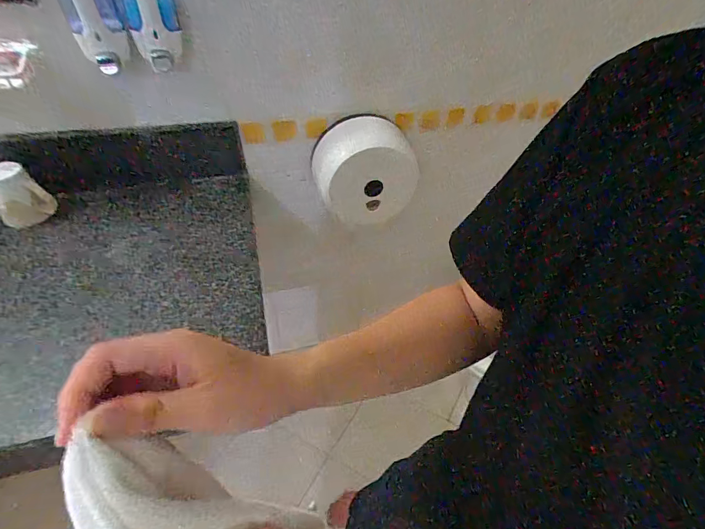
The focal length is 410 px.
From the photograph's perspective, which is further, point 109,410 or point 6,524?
point 6,524

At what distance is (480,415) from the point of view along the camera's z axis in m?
0.37

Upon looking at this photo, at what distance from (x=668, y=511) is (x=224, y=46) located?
99.2 centimetres

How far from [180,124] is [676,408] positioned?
36.82 inches

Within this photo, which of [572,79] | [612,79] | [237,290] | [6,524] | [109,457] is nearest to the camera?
[109,457]

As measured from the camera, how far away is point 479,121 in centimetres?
97.2

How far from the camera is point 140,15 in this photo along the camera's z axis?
2.252ft

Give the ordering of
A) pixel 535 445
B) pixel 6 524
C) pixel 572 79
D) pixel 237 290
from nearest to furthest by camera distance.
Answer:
pixel 535 445 → pixel 237 290 → pixel 572 79 → pixel 6 524

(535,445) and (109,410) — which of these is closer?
(109,410)

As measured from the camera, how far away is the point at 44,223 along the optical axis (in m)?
0.83

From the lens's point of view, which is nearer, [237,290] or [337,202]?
[237,290]

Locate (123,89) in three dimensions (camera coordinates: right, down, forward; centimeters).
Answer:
(-41.1, -32.0, 78.7)

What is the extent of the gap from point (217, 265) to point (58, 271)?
26.0 cm

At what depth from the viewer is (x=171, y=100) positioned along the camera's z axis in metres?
0.83

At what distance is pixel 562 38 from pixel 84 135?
39.05 inches

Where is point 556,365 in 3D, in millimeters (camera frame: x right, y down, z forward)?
(183, 90, 345)

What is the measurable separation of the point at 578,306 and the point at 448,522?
21.5cm

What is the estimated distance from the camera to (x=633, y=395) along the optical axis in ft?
1.01

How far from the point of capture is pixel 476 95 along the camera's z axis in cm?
92.0

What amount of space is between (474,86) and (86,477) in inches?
37.01

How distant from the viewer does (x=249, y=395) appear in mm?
291

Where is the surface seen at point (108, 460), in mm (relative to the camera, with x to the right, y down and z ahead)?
(-126, 102, 226)

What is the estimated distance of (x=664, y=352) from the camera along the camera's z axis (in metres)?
0.30
